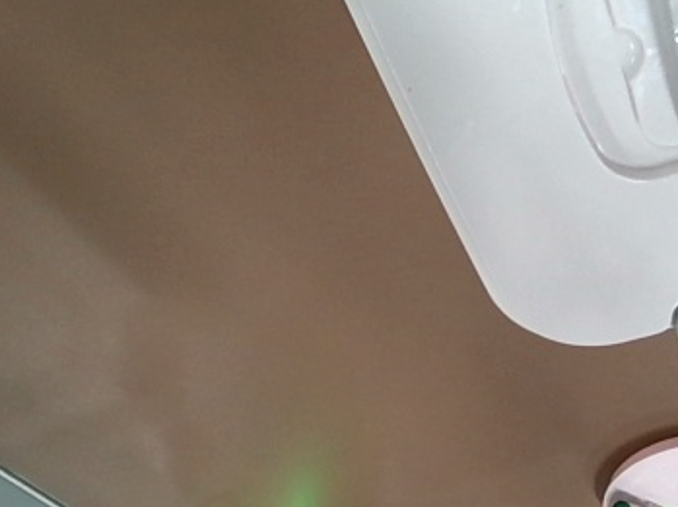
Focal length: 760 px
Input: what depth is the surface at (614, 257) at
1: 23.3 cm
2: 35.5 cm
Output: 2: 35.5 cm
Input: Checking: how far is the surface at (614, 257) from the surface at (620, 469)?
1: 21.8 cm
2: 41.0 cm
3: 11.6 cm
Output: 2: 41.0 cm
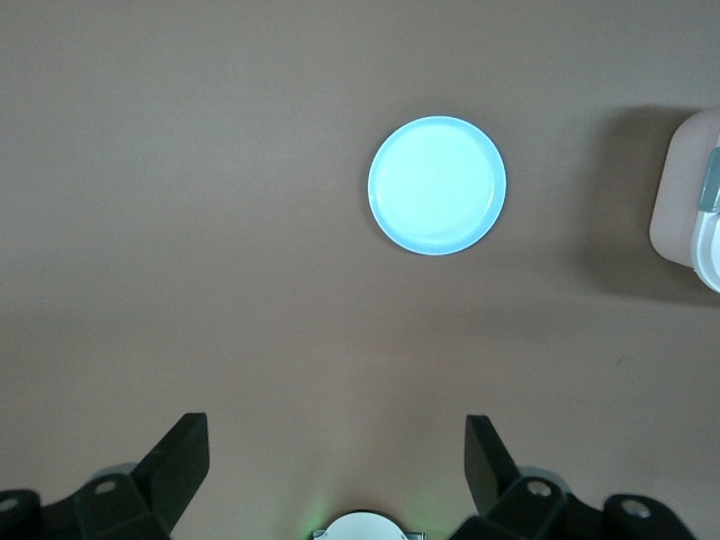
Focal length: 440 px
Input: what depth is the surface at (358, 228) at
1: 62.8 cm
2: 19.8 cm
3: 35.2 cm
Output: 1: 62.8 cm
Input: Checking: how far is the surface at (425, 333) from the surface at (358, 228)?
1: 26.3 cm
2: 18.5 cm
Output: 2: 18.5 cm
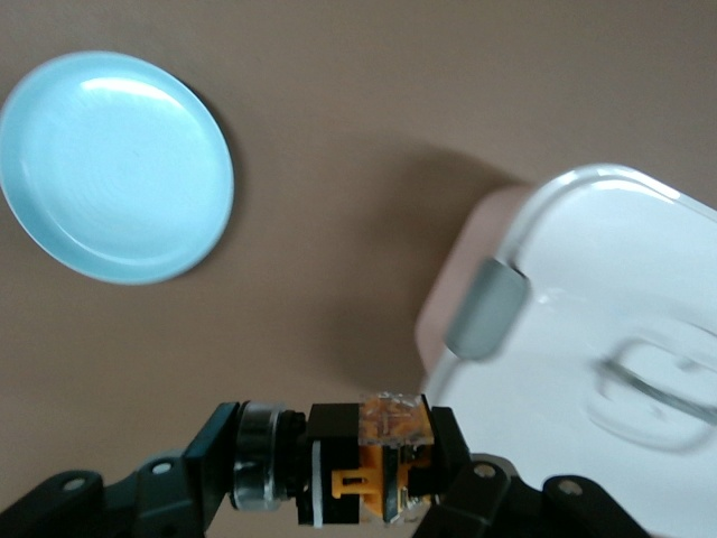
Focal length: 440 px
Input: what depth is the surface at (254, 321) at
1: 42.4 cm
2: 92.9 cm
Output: 1: 42.4 cm
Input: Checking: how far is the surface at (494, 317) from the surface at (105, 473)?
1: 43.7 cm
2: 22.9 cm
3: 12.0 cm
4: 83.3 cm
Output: 1: 43.7 cm
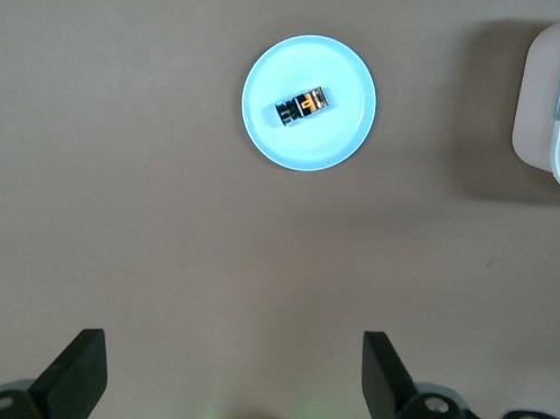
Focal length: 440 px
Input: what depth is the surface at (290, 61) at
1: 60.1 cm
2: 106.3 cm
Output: 1: 60.1 cm
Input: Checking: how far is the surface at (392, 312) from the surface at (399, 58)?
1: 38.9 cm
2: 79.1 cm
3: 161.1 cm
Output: 1: 38.9 cm
